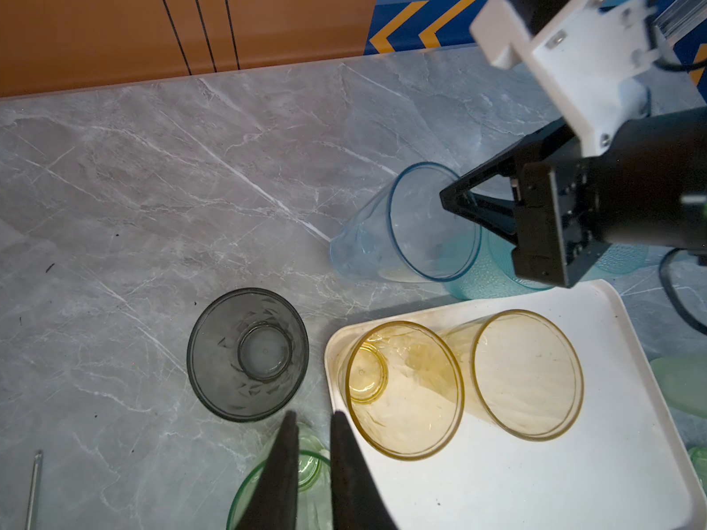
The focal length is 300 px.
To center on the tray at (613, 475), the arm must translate right.
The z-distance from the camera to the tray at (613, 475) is 32.9 cm.
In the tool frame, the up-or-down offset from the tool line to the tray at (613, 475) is 25.9 cm down.
